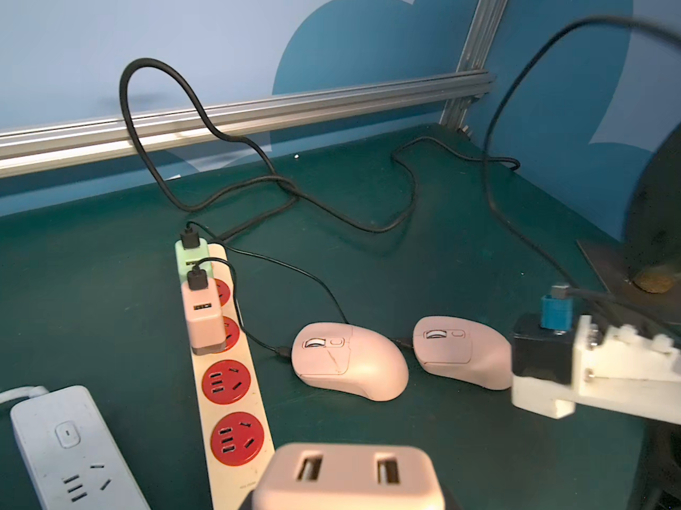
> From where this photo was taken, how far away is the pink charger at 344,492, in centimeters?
6.9 cm.
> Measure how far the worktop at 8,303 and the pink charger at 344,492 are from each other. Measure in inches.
15.1 in.
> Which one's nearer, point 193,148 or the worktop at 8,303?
The worktop at 8,303.
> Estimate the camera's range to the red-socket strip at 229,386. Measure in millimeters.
260 mm.
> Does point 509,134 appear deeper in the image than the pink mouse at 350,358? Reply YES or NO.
YES.
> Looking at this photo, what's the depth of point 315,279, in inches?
15.3 in.
